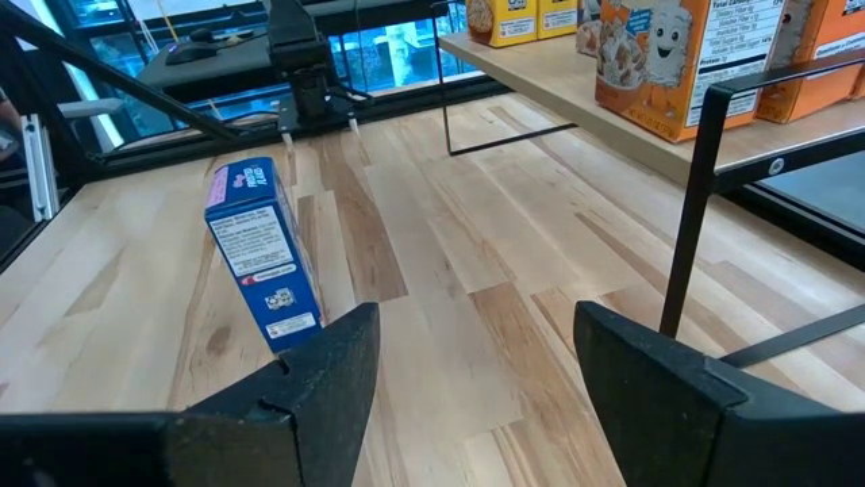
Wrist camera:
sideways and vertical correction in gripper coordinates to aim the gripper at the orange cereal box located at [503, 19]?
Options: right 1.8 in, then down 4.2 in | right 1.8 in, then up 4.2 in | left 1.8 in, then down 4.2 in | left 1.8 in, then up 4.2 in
right 1.8 in, then up 4.2 in
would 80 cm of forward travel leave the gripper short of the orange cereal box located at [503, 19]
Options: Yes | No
No
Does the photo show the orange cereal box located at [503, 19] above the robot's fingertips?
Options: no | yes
yes
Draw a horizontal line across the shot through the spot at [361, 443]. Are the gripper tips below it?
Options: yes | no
no
